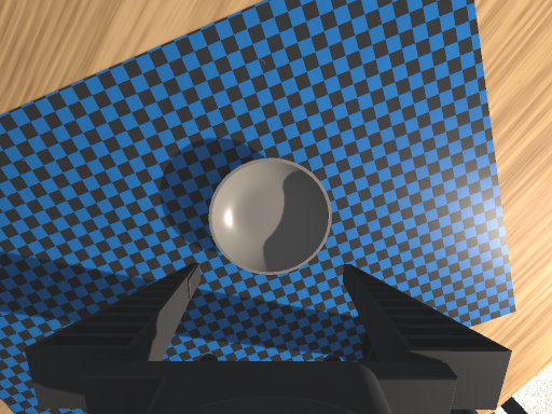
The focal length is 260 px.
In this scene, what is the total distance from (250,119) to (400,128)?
147 mm

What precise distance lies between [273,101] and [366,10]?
11.0cm

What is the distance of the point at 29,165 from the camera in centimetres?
24.8

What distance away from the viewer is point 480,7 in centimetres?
23.1

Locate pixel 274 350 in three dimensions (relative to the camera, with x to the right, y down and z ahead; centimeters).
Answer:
(-0.2, 17.8, 32.4)

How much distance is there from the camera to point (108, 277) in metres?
0.28

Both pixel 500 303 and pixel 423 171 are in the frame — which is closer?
pixel 423 171

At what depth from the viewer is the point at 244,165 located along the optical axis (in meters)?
0.23

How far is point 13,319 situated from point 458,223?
50.7 cm

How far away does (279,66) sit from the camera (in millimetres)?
235

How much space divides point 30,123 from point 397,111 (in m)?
0.34

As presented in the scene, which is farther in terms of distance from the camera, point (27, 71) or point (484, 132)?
point (484, 132)

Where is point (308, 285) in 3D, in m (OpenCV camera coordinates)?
(0.038, 0.090, 0.300)

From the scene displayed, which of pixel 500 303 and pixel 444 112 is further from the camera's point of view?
pixel 500 303

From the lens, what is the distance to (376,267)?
11.76 inches

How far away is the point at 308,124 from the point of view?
251 mm

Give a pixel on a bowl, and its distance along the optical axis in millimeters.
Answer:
(270,216), 270 millimeters

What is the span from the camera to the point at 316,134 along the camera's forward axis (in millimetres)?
254
